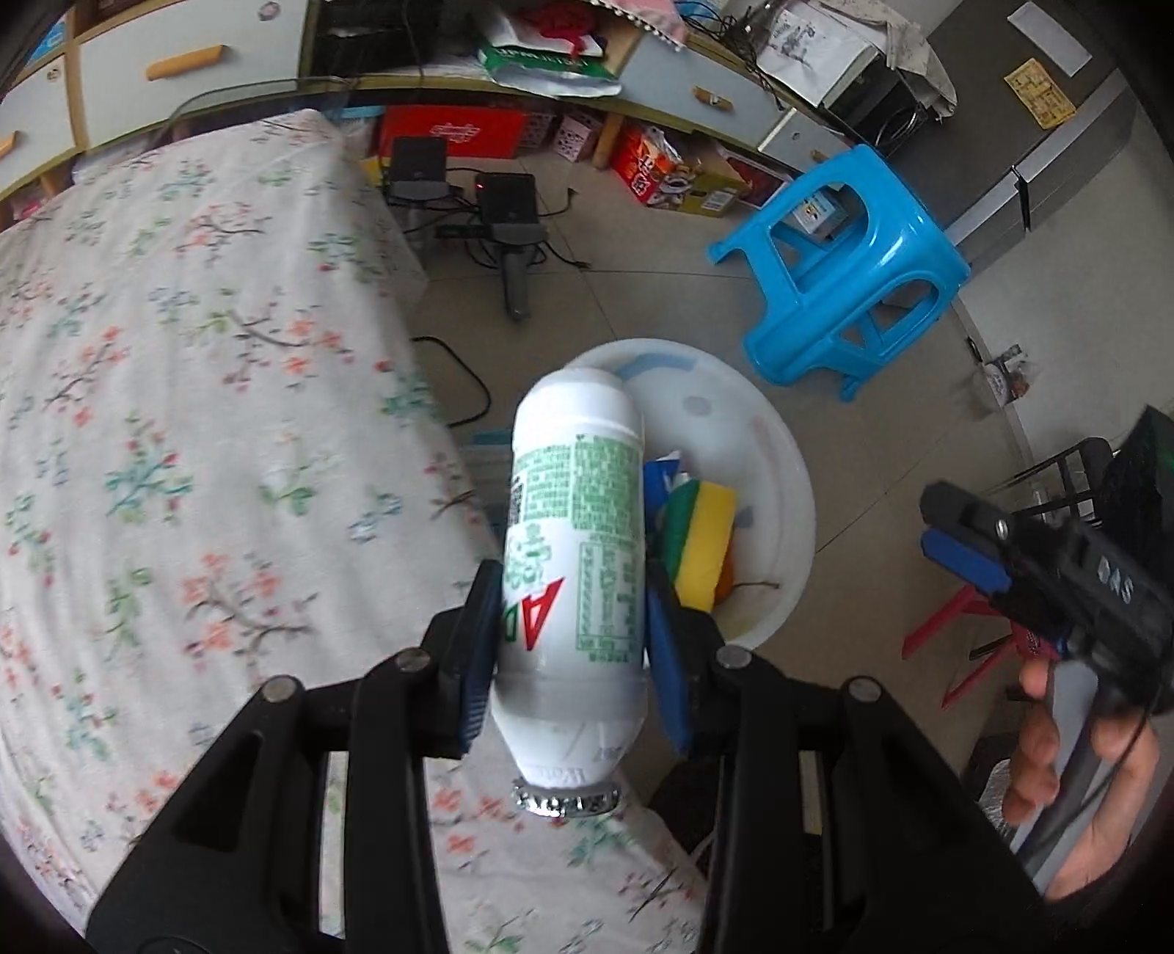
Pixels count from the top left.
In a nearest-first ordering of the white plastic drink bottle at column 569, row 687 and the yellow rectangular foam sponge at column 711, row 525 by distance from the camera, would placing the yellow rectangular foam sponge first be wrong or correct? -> Wrong
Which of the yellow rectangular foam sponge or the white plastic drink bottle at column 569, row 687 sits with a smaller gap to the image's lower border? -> The white plastic drink bottle
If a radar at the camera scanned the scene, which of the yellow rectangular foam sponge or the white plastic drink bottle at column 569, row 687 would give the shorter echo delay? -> The white plastic drink bottle
